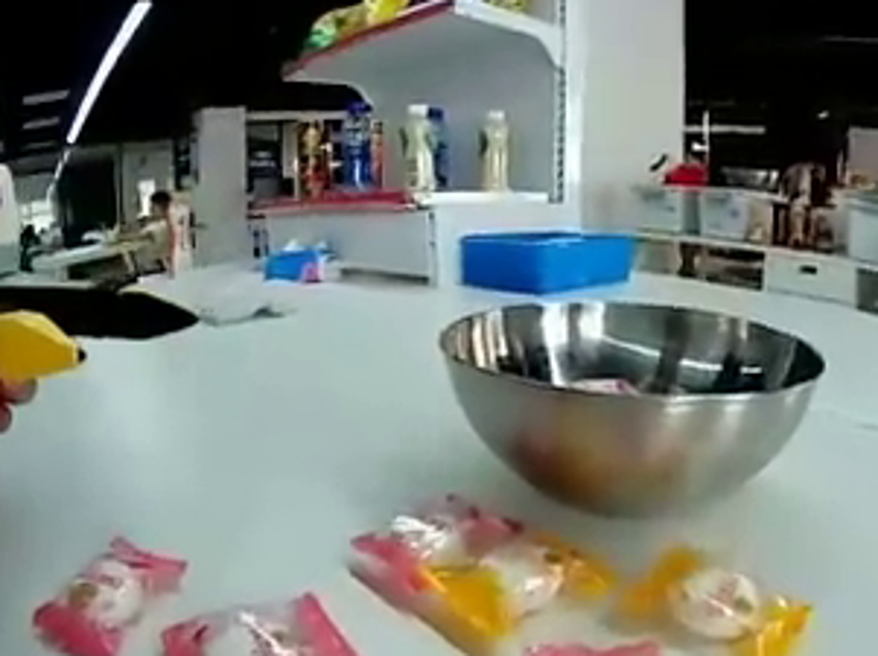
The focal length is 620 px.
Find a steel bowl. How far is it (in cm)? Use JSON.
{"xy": [631, 397], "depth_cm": 22.8}
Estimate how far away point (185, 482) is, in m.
0.348
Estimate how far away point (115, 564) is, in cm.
23.0
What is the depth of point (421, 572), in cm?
24.9
